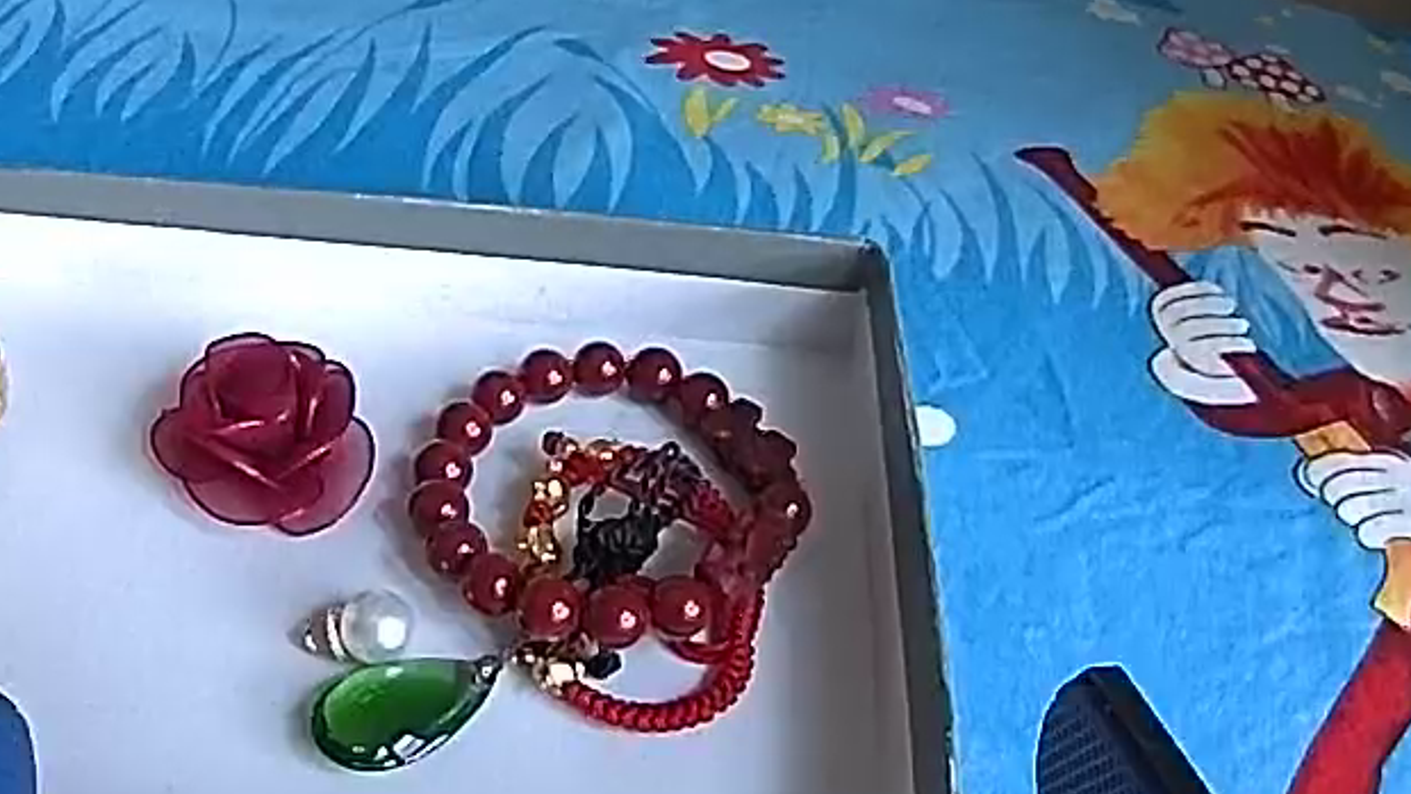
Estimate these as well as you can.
From the image, the width of the red rose is estimated at 4 cm.
The estimated distance from the red rose at (x=260, y=428) to the green pendant at (x=394, y=708) is 6 cm.
Seen from the camera, the red rose lies at a depth of 27 cm.
